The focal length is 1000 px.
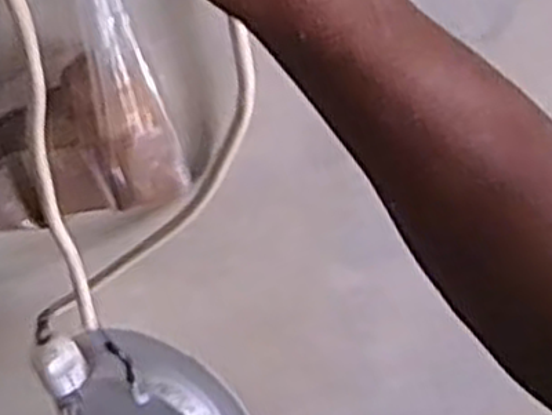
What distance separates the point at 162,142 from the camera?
534 millimetres

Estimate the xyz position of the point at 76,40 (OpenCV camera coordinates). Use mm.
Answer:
(-96, -81, 472)

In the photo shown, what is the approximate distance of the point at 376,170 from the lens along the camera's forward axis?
0.348 m

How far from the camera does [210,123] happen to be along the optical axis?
594 millimetres

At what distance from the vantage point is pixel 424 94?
32.0 cm

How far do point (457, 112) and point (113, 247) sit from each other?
16.31 inches

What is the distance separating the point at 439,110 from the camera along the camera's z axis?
32.2cm

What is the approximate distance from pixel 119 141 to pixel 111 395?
0.281 meters

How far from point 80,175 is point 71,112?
4.1 cm

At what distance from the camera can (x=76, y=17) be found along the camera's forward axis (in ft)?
1.522

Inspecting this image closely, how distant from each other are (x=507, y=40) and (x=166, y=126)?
182 millimetres

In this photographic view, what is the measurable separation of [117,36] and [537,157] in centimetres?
22.5

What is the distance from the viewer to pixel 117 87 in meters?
0.491

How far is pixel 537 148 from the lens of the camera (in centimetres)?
33.2

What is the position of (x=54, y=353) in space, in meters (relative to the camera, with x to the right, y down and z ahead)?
(-0.161, 0.106, 0.720)

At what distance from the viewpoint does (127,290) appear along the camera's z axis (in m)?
0.783

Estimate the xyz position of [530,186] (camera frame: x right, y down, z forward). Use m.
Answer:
(0.082, -0.007, 0.332)
